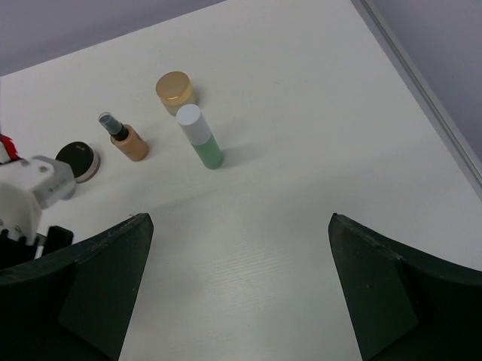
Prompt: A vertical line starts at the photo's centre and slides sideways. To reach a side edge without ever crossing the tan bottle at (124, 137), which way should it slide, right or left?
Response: right

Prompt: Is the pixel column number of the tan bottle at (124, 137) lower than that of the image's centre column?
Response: yes

